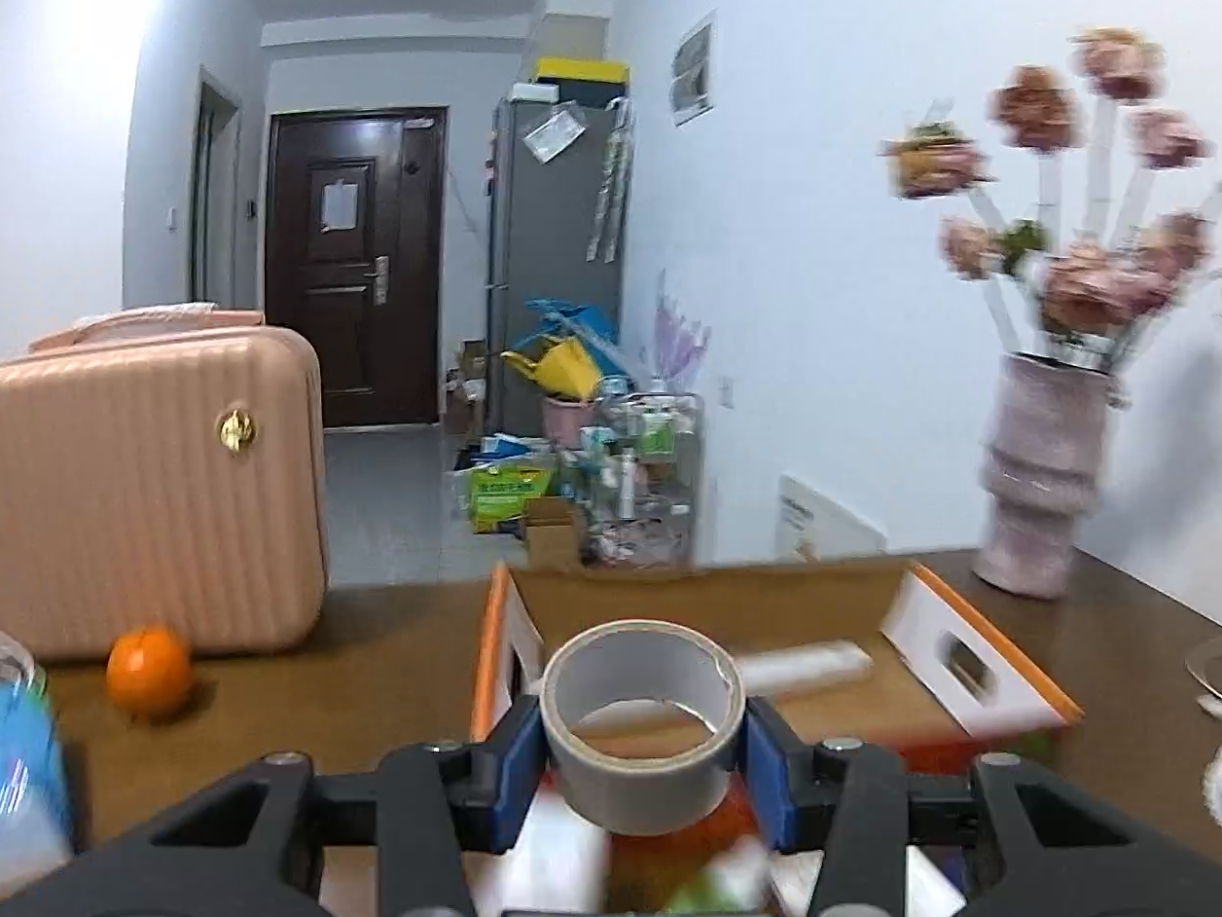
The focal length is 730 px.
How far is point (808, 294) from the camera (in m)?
1.542
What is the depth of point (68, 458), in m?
0.387
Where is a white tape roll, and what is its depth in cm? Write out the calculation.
Pixel: (619, 660)
Edge pixels: (642, 620), (642, 834)
Size in the image = 834 − 620 = 214 px
True size ≈ 4.5 cm
Distance from the camera = focal length × true size ÷ size in the image = 730 × 4.5 ÷ 214 = 15.4 cm
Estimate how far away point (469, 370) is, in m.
4.045
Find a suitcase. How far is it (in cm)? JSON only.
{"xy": [138, 467], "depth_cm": 41.0}
